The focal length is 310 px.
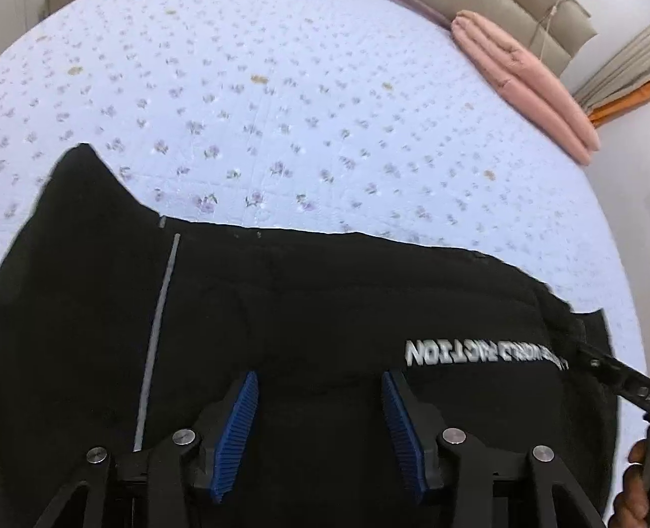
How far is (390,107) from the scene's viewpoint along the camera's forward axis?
38.7cm

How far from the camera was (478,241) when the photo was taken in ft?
1.048

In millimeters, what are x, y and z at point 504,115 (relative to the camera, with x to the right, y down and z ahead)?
(467, -407, 652)

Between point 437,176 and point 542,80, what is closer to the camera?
point 437,176

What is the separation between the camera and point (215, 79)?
11.37 inches

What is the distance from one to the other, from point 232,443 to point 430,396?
0.285 ft

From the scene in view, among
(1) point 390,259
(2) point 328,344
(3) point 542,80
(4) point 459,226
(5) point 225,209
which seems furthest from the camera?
(3) point 542,80

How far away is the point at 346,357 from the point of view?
0.126 metres

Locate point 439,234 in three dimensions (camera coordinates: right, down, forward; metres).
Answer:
(0.114, -0.031, 0.295)

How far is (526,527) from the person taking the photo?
0.038 m

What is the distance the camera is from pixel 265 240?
0.498ft

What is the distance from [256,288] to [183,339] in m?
0.040

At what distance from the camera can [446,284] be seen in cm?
16.0

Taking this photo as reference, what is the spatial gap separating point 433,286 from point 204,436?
13.0cm

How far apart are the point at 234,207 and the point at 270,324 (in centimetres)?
12.2

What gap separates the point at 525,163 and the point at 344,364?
25.40 inches

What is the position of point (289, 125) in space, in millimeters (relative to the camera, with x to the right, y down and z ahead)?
(-35, -139, 287)

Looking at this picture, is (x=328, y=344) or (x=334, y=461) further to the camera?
(x=328, y=344)

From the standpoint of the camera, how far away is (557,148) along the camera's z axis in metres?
0.816

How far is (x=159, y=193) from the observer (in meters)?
0.202

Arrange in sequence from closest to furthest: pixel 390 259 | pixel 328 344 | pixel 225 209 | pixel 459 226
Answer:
1. pixel 328 344
2. pixel 390 259
3. pixel 225 209
4. pixel 459 226

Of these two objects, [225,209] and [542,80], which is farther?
[542,80]
